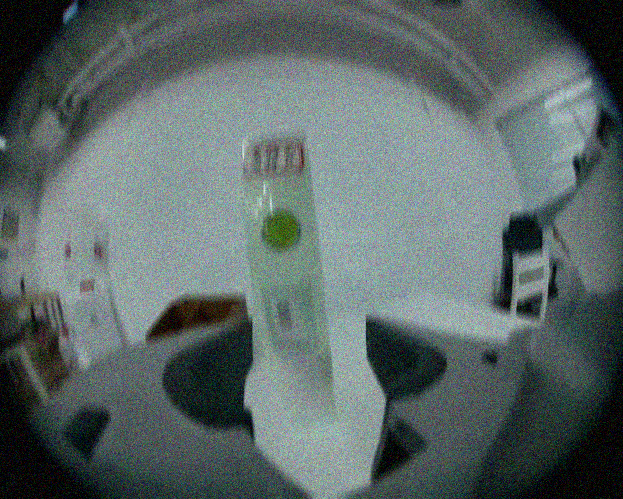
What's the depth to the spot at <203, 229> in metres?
0.539 meters.
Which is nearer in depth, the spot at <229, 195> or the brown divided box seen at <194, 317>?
The nearer one is the brown divided box seen at <194, 317>.
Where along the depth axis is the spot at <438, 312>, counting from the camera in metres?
0.319 meters, roughly.
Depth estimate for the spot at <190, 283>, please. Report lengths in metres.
0.526 meters, roughly.
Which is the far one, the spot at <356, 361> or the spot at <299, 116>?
The spot at <299, 116>, I'd say.
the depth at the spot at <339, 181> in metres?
Approximately 0.632 meters.
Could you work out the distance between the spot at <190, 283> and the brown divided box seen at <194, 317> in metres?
Straight line: 0.392 meters.
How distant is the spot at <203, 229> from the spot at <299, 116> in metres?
About 0.724 meters.
